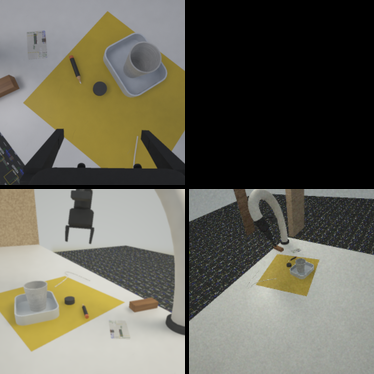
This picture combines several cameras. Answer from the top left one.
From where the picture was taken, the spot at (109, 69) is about 36.4 cm away.
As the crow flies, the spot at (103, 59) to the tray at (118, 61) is 4.6 cm.
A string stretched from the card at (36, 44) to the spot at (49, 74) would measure 9.7 cm.
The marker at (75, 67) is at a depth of 35.6 cm.
